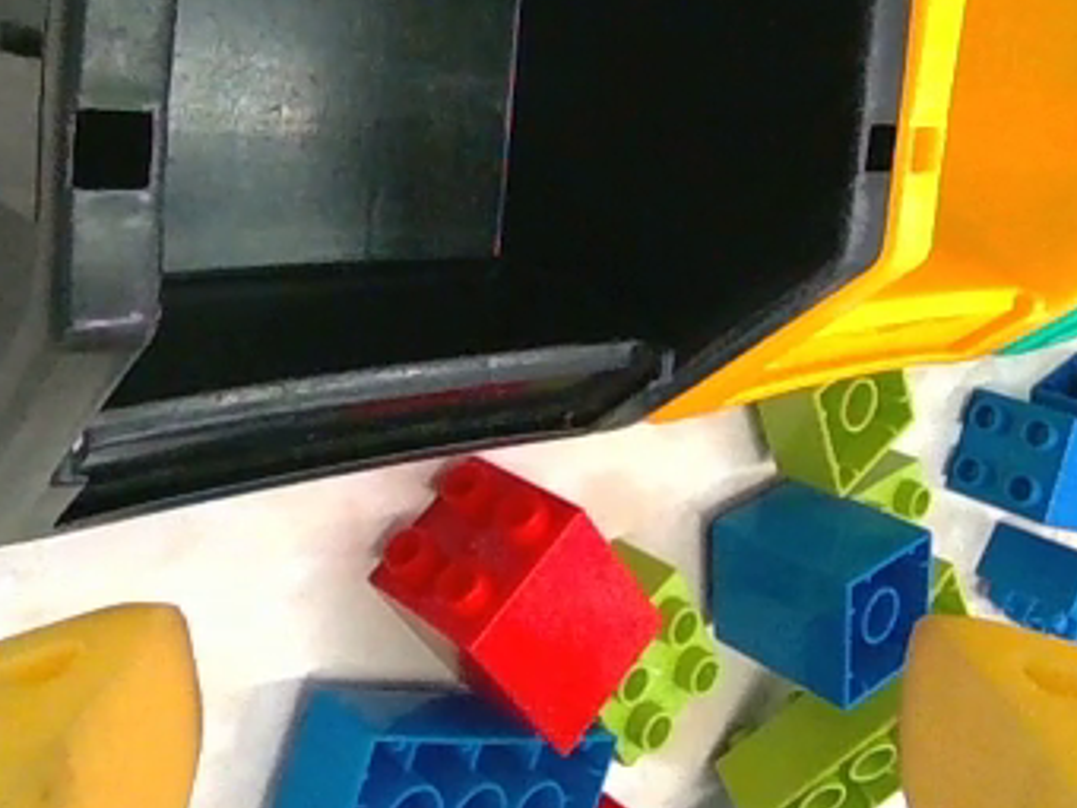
Is the measured width of the red brick at <514, 594> below 2 in? Answer yes or no.
Yes

On the screen, to get to the blue brick at <438, 796>, which vertical direction does the red brick at <514, 594> need to take?
Down

